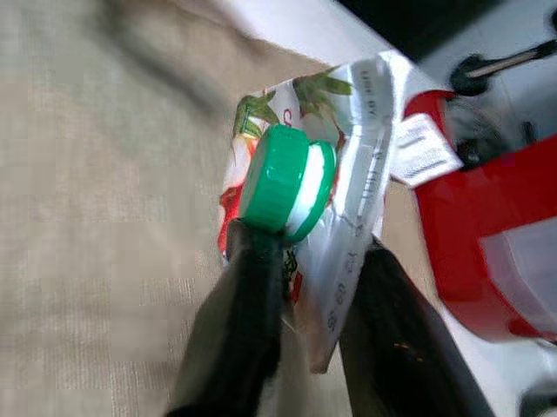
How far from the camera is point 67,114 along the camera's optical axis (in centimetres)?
16.0

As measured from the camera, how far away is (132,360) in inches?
5.56

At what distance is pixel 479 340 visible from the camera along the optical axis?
0.327 m

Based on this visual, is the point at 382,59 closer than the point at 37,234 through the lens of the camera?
Yes

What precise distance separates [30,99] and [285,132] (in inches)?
5.18

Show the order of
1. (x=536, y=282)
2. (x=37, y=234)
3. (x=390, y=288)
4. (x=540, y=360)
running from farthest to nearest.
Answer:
1. (x=540, y=360)
2. (x=536, y=282)
3. (x=37, y=234)
4. (x=390, y=288)

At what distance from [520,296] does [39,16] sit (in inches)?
14.29

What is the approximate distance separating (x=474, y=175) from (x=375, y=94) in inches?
11.37

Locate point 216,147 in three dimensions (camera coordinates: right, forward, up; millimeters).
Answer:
(-35, 205, 34)

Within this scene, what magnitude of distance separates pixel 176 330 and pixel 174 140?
9.7 centimetres

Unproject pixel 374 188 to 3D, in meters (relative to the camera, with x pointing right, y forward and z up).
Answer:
(0.020, 0.071, 0.003)

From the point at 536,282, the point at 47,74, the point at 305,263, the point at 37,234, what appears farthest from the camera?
the point at 536,282

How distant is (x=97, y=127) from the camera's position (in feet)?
0.546

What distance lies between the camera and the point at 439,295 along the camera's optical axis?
0.310 meters

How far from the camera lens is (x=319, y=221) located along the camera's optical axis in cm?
8.3

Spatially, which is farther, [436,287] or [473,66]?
[473,66]

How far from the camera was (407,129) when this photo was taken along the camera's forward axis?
14.25 inches

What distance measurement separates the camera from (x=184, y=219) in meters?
0.177

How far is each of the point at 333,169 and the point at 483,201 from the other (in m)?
0.275

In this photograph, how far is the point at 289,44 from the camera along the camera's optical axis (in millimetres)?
298

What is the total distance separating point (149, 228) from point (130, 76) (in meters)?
0.086

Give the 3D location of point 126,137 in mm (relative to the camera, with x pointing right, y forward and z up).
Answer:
(-74, 173, 33)

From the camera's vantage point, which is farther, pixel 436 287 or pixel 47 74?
pixel 436 287
